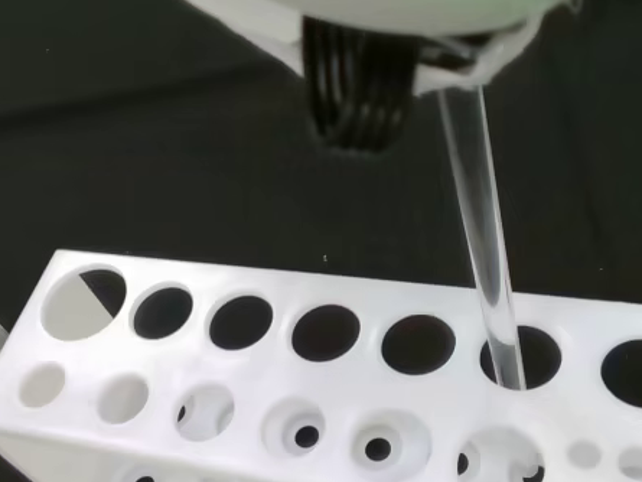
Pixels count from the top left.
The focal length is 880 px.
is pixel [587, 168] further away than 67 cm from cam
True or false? False
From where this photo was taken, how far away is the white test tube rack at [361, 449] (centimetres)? Roughly 25.3 cm
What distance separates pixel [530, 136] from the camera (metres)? Roughly 0.420 m
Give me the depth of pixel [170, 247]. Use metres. Roughly 0.430 m
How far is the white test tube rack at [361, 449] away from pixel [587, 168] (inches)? Roughly 8.0 in
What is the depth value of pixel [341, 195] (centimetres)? Roughly 42.5 cm
